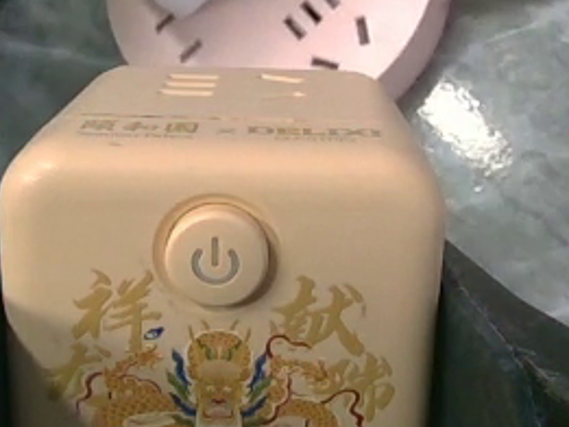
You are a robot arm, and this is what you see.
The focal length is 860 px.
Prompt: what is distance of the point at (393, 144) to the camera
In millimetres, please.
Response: 108 mm

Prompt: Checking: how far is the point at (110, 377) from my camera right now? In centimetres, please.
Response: 11.0 cm

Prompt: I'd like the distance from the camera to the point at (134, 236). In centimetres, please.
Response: 10.4 cm

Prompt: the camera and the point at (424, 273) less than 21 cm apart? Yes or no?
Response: yes

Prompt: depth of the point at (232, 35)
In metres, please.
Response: 0.240 m

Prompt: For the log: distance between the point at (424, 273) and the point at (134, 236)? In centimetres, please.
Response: 3.6 cm

